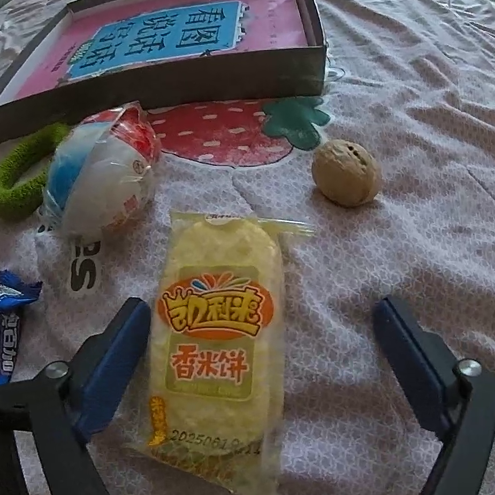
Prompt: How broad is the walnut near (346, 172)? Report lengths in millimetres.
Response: 34 millimetres

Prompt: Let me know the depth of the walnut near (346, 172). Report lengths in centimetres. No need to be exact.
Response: 14 centimetres

